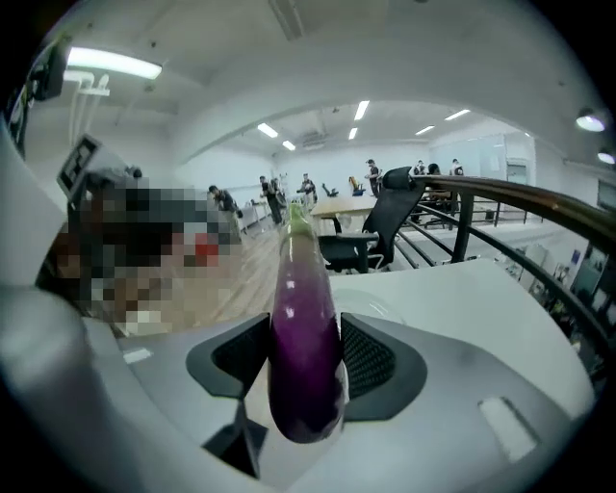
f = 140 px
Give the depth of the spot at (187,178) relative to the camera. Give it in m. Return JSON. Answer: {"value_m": 2.46}
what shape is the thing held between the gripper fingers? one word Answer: Elongated
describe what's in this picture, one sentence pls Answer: A gripper with black finger pads holds a purple eggplant over a white surface, with an office chair, a railing and several people in a bright room behind it.
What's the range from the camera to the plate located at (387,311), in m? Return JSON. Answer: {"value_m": 0.26}
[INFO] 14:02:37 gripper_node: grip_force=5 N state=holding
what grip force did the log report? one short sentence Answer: The log reported a grip force of 5 N.
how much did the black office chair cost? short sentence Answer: I can't tell the chair's price from a photo.
